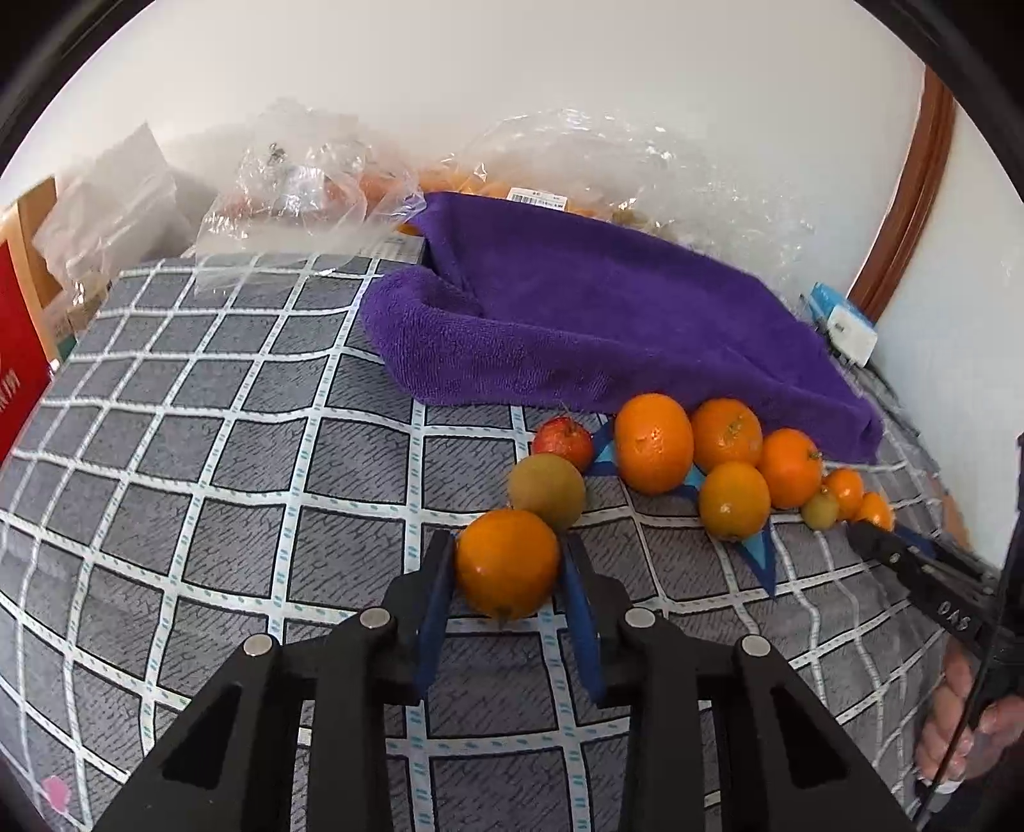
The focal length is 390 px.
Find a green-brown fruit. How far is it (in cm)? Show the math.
Location: (546, 491)
Edge pixels: (512, 468), (584, 509)
Span in the image = √((584 - 512)² + (509 - 468)²) = 83 px
Physical span ≈ 2.9 cm
Distance = focal length · physical span / span in the image = 390 · 2.9 / 83 = 13.6 cm
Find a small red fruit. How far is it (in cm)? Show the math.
Location: (562, 442)
Edge pixels: (537, 429), (595, 452)
Span in the image = √((595 - 537)² + (452 - 429)²) = 62 px
Physical span ≈ 2.4 cm
Distance = focal length · physical span / span in the image = 390 · 2.4 / 62 = 15.1 cm
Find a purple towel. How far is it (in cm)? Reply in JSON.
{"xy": [594, 320], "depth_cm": 23.0}
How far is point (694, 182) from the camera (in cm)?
34.6
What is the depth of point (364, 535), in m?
0.119
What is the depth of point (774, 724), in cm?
4.1
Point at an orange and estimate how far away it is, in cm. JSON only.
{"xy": [507, 562], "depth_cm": 9.9}
